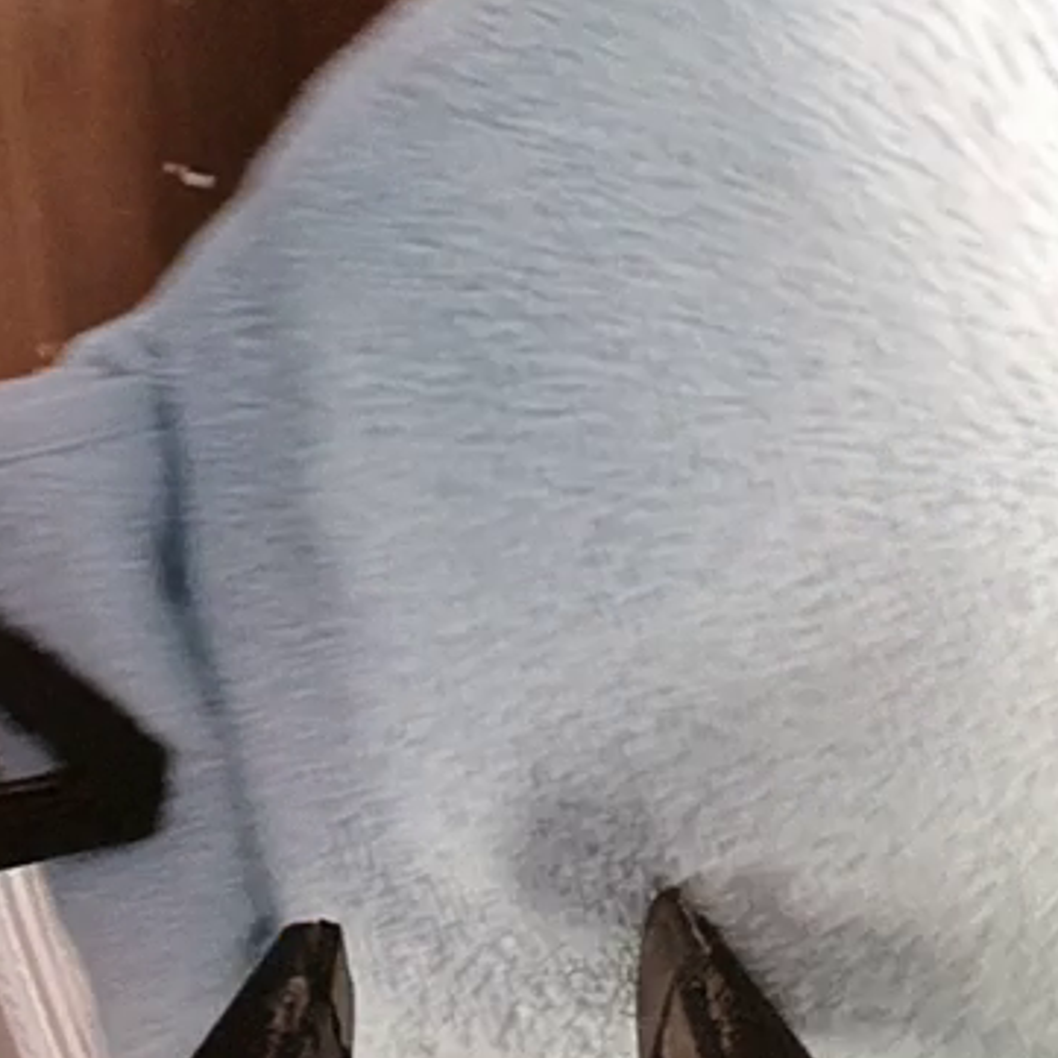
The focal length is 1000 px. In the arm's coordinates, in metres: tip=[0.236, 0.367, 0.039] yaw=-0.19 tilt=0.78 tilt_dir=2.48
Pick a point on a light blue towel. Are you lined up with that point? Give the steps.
Light blue towel: pixel (678, 449)
Going straight down, the gripper lands at: (605, 895)
Gap right in the image ~ 0.009 m
Gap up in the image ~ 0.053 m
Image right, in the arm's axes = (cos(yaw), sin(yaw)) = (cos(-0.19), sin(-0.19)) = (0.982, -0.189)
Image up, in the arm's axes = (-sin(yaw), cos(yaw)) = (0.189, 0.982)
Move = gap right * image right + gap up * image up = 0.009 * (0.982, -0.189) + 0.053 * (0.189, 0.982) = (0.019, 0.050) m
New position = tip + move = (0.236, 0.367) + (0.019, 0.050) = (0.255, 0.417) m
Distance to move = sqrt(0.019**2 + 0.050**2) = 0.053 m
Lined up (within 0.02 m)? 0.053 >= 0.02, so no
